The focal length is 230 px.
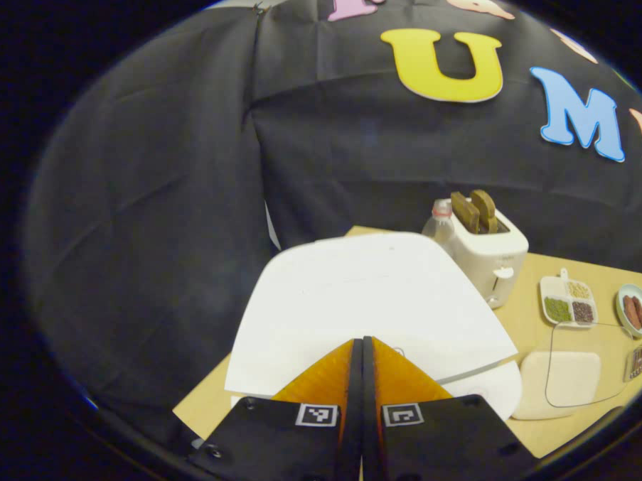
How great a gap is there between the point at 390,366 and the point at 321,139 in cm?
75.0

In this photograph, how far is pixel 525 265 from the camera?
0.44 meters

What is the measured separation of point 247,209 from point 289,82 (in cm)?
54.7

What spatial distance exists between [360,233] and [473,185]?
0.43 m

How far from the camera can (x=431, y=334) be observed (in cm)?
15.0

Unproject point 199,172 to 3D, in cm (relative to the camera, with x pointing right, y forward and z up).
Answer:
(-40.1, 62.9, 24.5)

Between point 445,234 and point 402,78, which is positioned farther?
point 402,78

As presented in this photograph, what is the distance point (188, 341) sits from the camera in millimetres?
667

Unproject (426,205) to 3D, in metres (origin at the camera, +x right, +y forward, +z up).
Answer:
(0.335, 0.662, 0.130)

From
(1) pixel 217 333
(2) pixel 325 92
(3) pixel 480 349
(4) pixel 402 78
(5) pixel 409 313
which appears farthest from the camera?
(1) pixel 217 333

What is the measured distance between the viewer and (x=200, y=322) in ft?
2.33

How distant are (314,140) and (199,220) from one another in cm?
48.4

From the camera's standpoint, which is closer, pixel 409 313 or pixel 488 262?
pixel 409 313

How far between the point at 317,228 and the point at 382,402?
890 millimetres

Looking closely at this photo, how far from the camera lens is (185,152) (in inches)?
22.43

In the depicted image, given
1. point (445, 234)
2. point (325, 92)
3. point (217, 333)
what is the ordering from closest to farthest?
1. point (445, 234)
2. point (325, 92)
3. point (217, 333)

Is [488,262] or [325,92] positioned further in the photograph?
[325,92]

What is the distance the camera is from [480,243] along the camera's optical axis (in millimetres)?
329

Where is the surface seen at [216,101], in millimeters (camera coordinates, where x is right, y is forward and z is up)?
(-385, 576, 530)

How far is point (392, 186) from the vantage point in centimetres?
68.2

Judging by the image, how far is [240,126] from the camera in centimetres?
69.4

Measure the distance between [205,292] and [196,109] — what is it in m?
0.70

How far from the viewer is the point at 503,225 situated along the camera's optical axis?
1.116 feet
